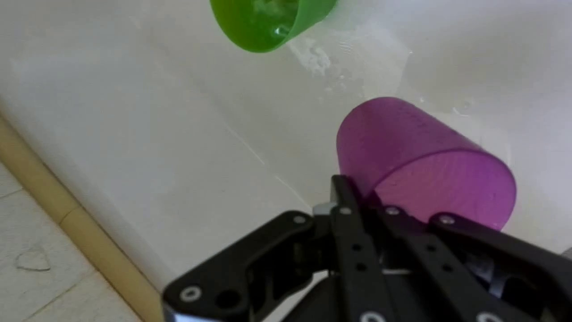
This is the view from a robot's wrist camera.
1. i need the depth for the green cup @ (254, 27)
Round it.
25 centimeters
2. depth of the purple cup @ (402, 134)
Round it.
14 centimeters
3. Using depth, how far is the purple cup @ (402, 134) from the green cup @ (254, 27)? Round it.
16 centimeters
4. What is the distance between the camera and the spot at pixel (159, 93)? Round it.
40 centimeters
